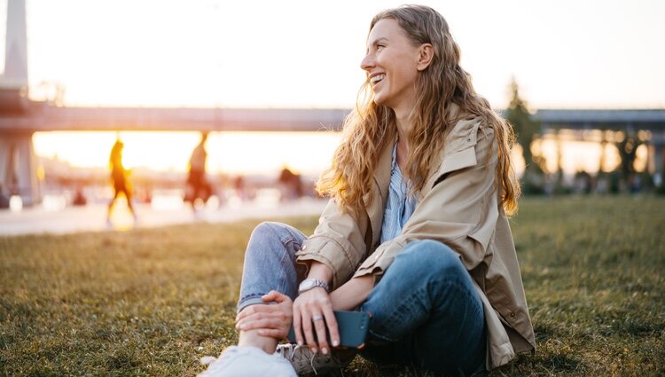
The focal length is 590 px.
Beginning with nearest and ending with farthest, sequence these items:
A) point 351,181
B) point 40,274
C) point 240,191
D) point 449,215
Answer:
1. point 449,215
2. point 351,181
3. point 40,274
4. point 240,191

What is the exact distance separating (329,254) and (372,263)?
266mm

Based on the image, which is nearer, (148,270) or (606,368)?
(606,368)

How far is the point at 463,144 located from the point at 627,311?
2.13 m

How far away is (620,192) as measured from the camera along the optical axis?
124ft

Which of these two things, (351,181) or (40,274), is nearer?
(351,181)

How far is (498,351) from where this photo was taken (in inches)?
93.0

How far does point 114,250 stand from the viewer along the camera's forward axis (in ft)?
26.0

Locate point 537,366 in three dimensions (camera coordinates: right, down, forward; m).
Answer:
(0.96, 0.83, 2.75)

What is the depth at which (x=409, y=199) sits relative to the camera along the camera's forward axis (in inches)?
107

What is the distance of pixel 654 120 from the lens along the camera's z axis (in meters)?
73.1

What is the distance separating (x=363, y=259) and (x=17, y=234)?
345 inches

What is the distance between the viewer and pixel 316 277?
2438 millimetres

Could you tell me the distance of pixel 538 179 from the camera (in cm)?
3991

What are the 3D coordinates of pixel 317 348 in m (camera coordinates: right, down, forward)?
(-0.06, 0.60, 2.22)

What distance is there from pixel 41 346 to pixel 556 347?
2717 mm

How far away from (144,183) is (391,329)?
4874 centimetres

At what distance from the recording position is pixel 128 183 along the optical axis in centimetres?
1493

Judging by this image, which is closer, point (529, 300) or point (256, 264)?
point (256, 264)

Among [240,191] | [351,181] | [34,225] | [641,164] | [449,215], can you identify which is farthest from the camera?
[641,164]

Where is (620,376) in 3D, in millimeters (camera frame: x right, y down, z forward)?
(1217, 795, 2486)

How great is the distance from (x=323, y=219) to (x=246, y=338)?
724 millimetres

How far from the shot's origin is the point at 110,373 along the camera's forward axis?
2.75m
